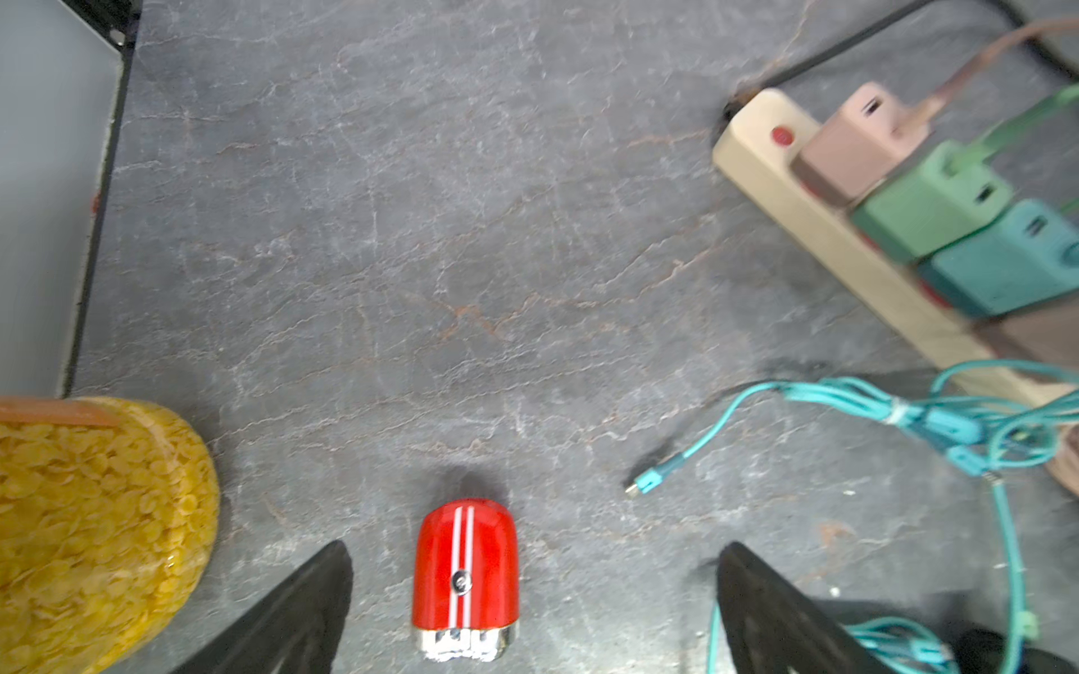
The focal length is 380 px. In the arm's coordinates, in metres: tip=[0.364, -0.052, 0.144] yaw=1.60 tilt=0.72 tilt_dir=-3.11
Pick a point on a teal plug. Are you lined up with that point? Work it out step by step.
Teal plug: pixel (644, 485)
Where the gripper would land if lowered straight down: (537, 488)
Offset right in the image ≈ 0.064 m
Offset up in the image ≈ 0.002 m
Image right, in the arm's axes = (cos(yaw), sin(yaw)) = (cos(1.60), sin(1.60)) = (-0.029, 1.000)
Image up, in the arm's axes = (-sin(yaw), cos(yaw)) = (-1.000, -0.029)
Move = offset right × image right + offset up × image up = 0.064 × (-0.029, 1.000) + 0.002 × (-1.000, -0.029) = (-0.004, 0.064) m
Target = tip + move = (0.364, -0.052) + (-0.004, 0.064) = (0.360, 0.012) m
Distance to move = √((-0.004)² + 0.064²) = 0.064 m
Lined up (within 0.02 m)? 0.064 ≥ 0.02, so no
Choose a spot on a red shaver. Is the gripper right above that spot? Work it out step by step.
Red shaver: pixel (465, 582)
Where the gripper would land if lowered straight down: (537, 488)
Offset right in the image ≈ -0.036 m
Offset up in the image ≈ -0.038 m
Image right, in the arm's axes = (cos(yaw), sin(yaw)) = (cos(1.60), sin(1.60)) = (-0.029, 1.000)
Image up, in the arm's axes = (-sin(yaw), cos(yaw)) = (-1.000, -0.029)
Move = offset right × image right + offset up × image up = -0.036 × (-0.029, 1.000) + (-0.038) × (-1.000, -0.029) = (0.039, -0.035) m
Target = tip + move = (0.364, -0.052) + (0.039, -0.035) = (0.403, -0.087) m
Distance to move = √(0.039² + (-0.035)²) = 0.052 m
Lined up (within 0.02 m)? 0.052 ≥ 0.02, so no
